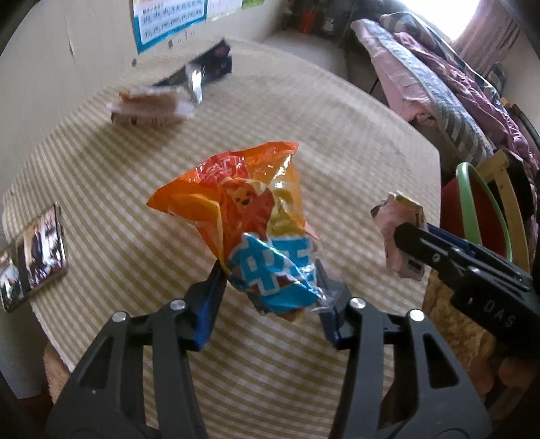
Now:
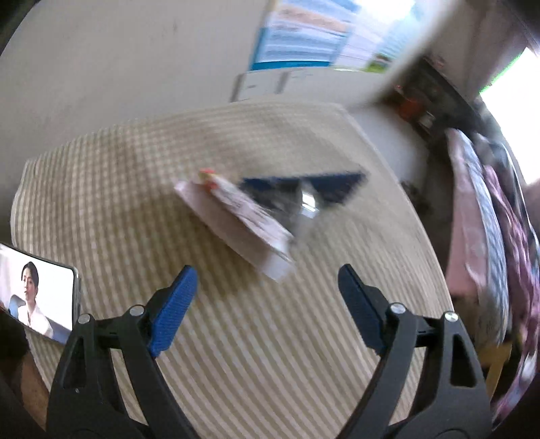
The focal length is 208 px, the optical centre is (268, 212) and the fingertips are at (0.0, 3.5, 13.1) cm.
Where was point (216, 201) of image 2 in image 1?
[132, 100]
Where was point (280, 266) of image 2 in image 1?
[185, 107]
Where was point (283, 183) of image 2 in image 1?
[173, 74]
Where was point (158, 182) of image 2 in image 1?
[96, 124]
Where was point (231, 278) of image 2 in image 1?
[161, 139]
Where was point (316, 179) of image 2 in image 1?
[195, 60]
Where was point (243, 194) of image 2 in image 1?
[148, 88]
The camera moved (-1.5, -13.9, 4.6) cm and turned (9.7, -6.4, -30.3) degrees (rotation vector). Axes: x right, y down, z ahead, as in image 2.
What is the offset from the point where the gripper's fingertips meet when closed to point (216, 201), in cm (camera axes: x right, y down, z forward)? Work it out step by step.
In image 1: (132, 100)
Lens distortion: too large to triangulate
Depth ~ 15.7 cm
Right of the camera ~ -4.1 cm
Down from the camera ~ -0.8 cm
Offset = (right, down, depth) - fingertips = (-4.1, -0.8, 15.7) - (0.0, 3.5, 13.1) = (-4.1, -4.3, 2.6) cm
Would closing now pinch that exact spot? no
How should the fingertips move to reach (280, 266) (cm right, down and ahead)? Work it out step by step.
In image 1: (185, 107)
Lens distortion: too large to triangulate
Depth ~ 14.8 cm
Right of the camera = (x - centre x) * depth / focal length = (280 - 268) * 14.8 / 208 = 0.9 cm
Down from the camera = (y - centre y) * depth / focal length = (266 - 212) * 14.8 / 208 = 3.8 cm
Offset = (right, down, depth) - fingertips = (0.9, 3.8, 14.8) - (0.0, 3.5, 13.1) = (0.9, 0.3, 1.7) cm
Would closing now pinch that exact spot? no
